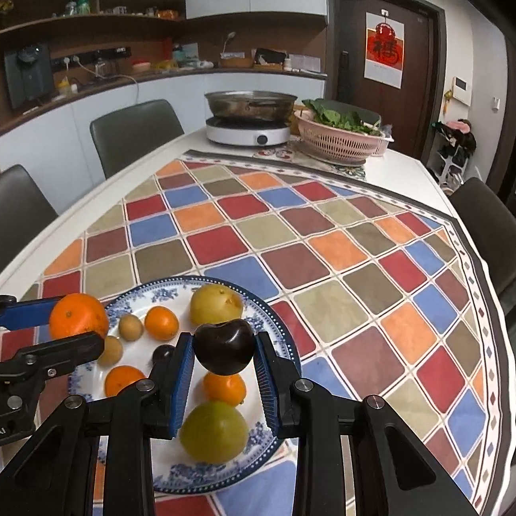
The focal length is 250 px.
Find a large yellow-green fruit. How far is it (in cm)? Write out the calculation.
Position in the image: (214, 303)
Edges: (190, 306), (242, 300)
Size in the image = sqrt((242 - 190)**2 + (306 - 300)**2) = 52 px
Real size ~ 4.6 cm
Distance = focal length * real size / size in the image = 250 * 4.6 / 52 = 22.1 cm
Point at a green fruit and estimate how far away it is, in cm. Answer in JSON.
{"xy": [214, 434], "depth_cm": 13.4}
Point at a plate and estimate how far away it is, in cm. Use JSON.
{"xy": [179, 473], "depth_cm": 13.9}
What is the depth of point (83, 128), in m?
0.794
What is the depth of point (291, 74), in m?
1.207
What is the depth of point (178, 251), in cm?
32.4
